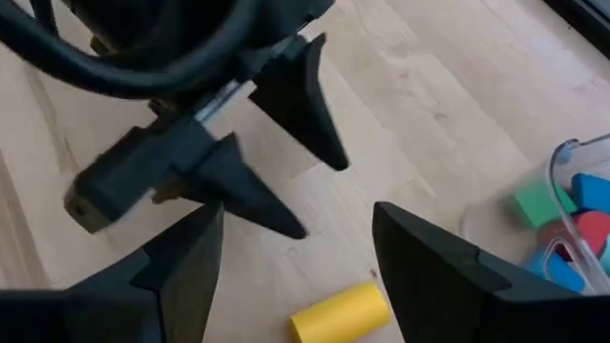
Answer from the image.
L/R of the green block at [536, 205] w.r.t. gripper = right
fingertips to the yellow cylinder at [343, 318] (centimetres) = 15.7
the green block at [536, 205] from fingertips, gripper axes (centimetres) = right 19.2, down 7.8 and forward 14.7
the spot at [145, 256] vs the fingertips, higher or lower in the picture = lower
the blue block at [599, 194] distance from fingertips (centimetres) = 30.0
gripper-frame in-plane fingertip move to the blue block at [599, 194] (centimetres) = right 24.5 and down 7.4
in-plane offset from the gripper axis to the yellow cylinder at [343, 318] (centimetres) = right 3.9 and down 12.5
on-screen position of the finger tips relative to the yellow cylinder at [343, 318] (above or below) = above
